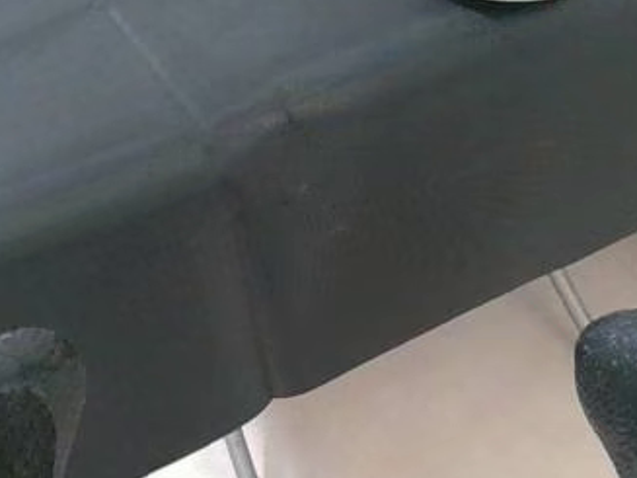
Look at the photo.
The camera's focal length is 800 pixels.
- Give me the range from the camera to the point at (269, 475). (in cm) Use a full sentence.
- The range from the camera to the point at (269, 475) is 100.1 centimetres.
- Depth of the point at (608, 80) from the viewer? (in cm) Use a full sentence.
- The point at (608, 80) sits 25.8 centimetres from the camera.
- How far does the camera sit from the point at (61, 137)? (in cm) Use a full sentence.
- The point at (61, 137) appears at a camera distance of 21.6 centimetres.
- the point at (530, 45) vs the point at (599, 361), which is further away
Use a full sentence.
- In this photo, of the point at (530, 45) and the point at (599, 361), the more distant one is the point at (530, 45).
